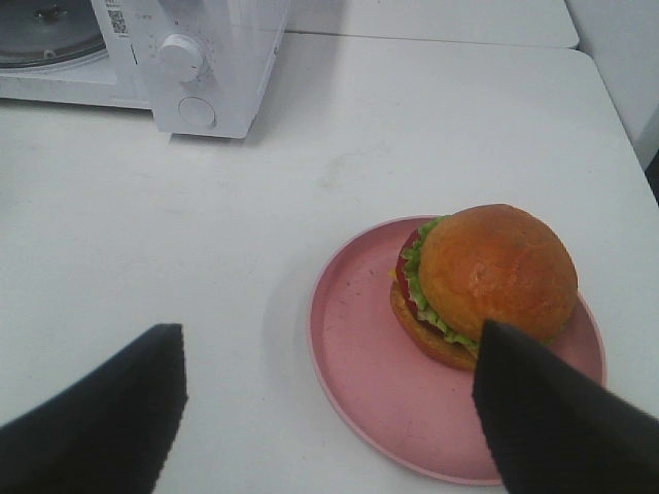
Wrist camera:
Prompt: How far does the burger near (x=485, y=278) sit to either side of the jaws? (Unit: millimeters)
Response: My estimate is 100 millimeters right.

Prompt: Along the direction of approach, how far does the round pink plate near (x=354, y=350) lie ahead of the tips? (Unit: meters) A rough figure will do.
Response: The round pink plate near (x=354, y=350): 0.22 meters.

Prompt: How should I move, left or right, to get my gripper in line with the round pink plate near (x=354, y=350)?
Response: I'd say right.

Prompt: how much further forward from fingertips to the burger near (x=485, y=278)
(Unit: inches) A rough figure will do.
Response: The burger near (x=485, y=278): 7 inches.

